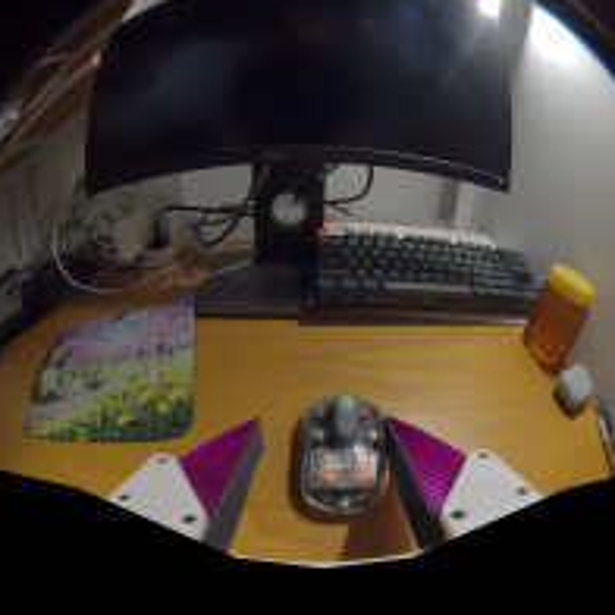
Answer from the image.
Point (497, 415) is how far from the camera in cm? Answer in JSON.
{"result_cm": 20.0}
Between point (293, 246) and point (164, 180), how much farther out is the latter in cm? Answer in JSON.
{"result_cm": 6.2}
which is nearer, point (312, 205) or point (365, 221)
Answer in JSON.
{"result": "point (312, 205)"}
